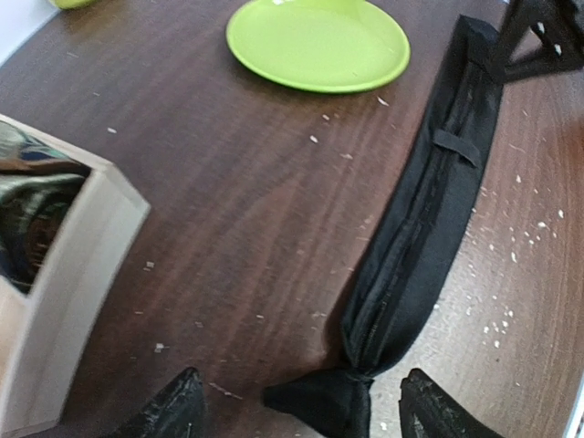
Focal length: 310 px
Give the sideways direction in the photo in which the fabric located at (408, 257) must be moved to align with the gripper. -> left
What sideways direction in this view does the wooden box located at (47, 323) need to be moved for it to be in line with the gripper? -> right
Sideways direction to move the gripper toward the green plate located at (325, 46)? -> right
In this image, which way should the gripper move vertically to get farther from the green plate located at (325, 46)? Answer up or down. -> down
If someone dragged the green plate located at (325, 46) to the wooden box located at (47, 323), would that drag bring the object closer to the camera or farther from it? -> closer
Would a robot that picked up the wooden box located at (47, 323) and carried it to the fabric located at (408, 257) need to move it farther from the camera or closer to the camera? -> farther
